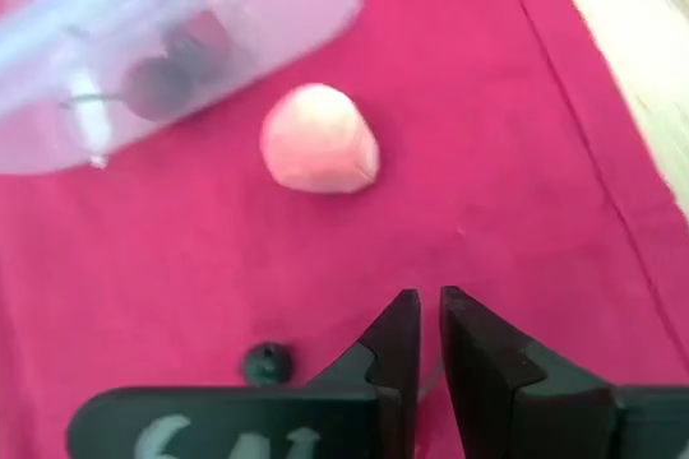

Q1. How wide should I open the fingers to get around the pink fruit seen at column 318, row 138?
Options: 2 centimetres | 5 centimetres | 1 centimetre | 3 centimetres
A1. 3 centimetres

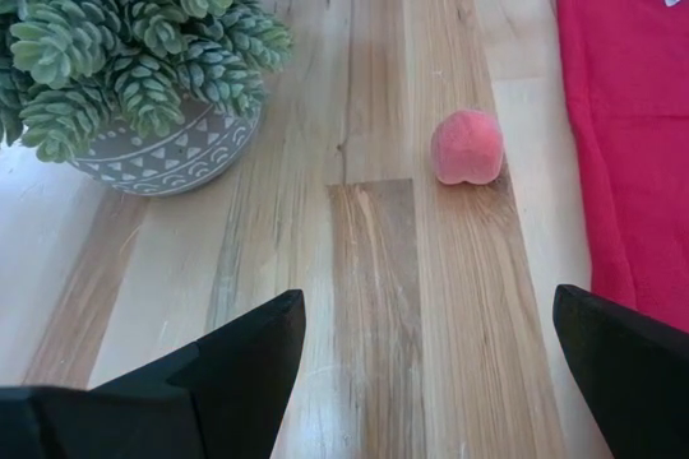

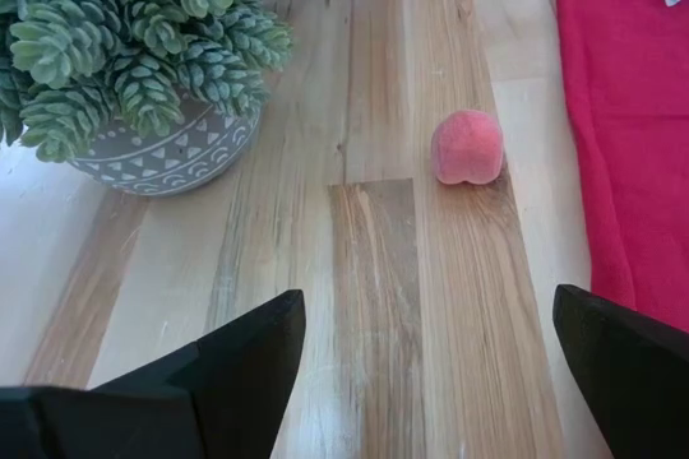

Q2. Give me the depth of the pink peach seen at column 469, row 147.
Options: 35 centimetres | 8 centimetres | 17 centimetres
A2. 17 centimetres

